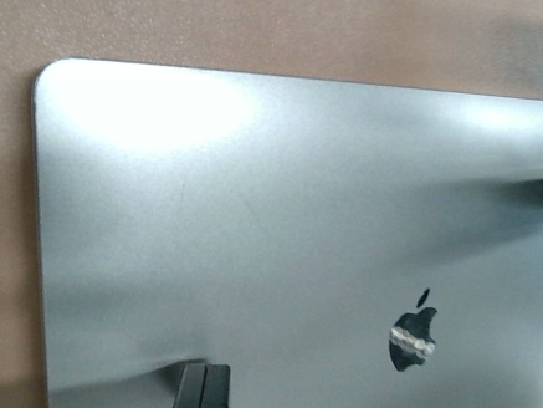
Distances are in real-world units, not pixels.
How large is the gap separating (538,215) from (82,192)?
0.780 ft

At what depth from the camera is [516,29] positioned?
0.785 ft

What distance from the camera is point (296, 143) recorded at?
17.6 cm

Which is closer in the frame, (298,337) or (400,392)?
(298,337)

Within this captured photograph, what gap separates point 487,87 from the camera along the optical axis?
235 millimetres

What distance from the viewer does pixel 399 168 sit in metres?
0.206

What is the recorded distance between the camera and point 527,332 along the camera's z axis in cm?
28.4

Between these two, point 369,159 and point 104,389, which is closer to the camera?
point 104,389

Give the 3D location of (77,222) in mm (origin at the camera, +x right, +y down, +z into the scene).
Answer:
(-57, 5, 138)

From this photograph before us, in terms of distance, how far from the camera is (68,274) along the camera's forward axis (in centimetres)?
13.9

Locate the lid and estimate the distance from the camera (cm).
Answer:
[307, 230], 18.5 cm

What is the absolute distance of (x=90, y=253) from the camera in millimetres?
141

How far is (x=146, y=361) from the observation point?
6.19 inches

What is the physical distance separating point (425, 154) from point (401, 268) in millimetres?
50

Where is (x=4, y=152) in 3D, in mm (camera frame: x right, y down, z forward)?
(-74, -14, 127)

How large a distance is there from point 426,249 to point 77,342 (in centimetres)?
15.4

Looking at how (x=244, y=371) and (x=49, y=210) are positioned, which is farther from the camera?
(x=244, y=371)
